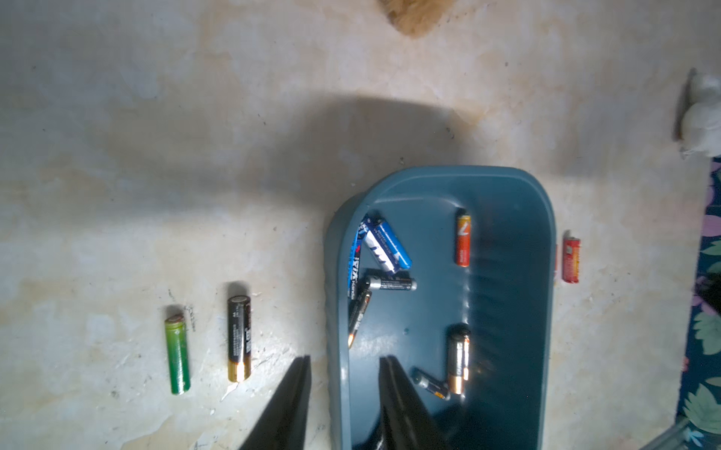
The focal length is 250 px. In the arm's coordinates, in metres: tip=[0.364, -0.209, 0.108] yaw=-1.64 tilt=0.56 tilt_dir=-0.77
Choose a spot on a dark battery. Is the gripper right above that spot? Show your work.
Dark battery: pixel (239, 303)
Spot straight below the gripper: (302, 294)
Error right in the image ~ -0.041 m
Error up in the image ~ 0.003 m
Image right, in the arm's axes = (cos(yaw), sin(yaw)) = (cos(-1.64), sin(-1.64)) = (-0.069, -0.998)
Image up, in the arm's axes = (-sin(yaw), cos(yaw)) = (0.998, -0.069)
Move = error right * image right + error up * image up = -0.041 * (-0.069, -0.998) + 0.003 * (0.998, -0.069) = (0.006, 0.041) m
Target = tip + move = (0.364, -0.209) + (0.006, 0.041) = (0.370, -0.168) m
Distance to move = sqrt(0.006**2 + 0.041**2) = 0.041 m
Lined up (within 0.02 m)? 0.041 >= 0.02, so no
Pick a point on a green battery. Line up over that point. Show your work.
Green battery: pixel (176, 322)
Spot straight below the gripper: (302, 294)
Error right in the image ~ -0.075 m
Error up in the image ~ -0.004 m
Image right, in the arm's axes = (cos(yaw), sin(yaw)) = (cos(-1.64), sin(-1.64)) = (-0.069, -0.998)
Image up, in the arm's axes = (-sin(yaw), cos(yaw)) = (0.998, -0.069)
Move = error right * image right + error up * image up = -0.075 * (-0.069, -0.998) + (-0.004) * (0.998, -0.069) = (0.001, 0.075) m
Target = tip + move = (0.364, -0.209) + (0.001, 0.075) = (0.365, -0.134) m
Distance to move = sqrt(0.001**2 + 0.075**2) = 0.075 m
Lined up already (within 0.02 m)? 0.075 >= 0.02, so no
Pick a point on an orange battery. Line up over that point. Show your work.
Orange battery: pixel (464, 219)
Spot straight below the gripper: (302, 294)
Error right in the image ~ 0.137 m
Error up in the image ~ 0.049 m
Image right, in the arm's axes = (cos(yaw), sin(yaw)) = (cos(-1.64), sin(-1.64)) = (-0.069, -0.998)
Image up, in the arm's axes = (-sin(yaw), cos(yaw)) = (0.998, -0.069)
Move = error right * image right + error up * image up = 0.137 * (-0.069, -0.998) + 0.049 * (0.998, -0.069) = (0.039, -0.140) m
Target = tip + move = (0.364, -0.209) + (0.039, -0.140) = (0.403, -0.349) m
Distance to move = sqrt(0.039**2 + (-0.140)**2) = 0.145 m
Lined up already (within 0.02 m)? 0.145 >= 0.02, so no
